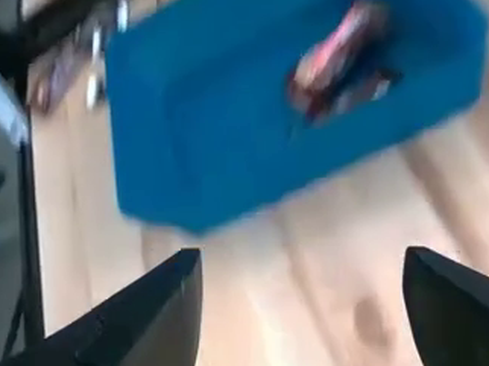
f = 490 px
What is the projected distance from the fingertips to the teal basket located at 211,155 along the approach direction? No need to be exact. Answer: Roughly 0.29 m.
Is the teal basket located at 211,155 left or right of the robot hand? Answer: Left for the teal basket located at 211,155.
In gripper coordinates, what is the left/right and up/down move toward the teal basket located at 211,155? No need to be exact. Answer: Shift 0.05 m left and 0.06 m down.
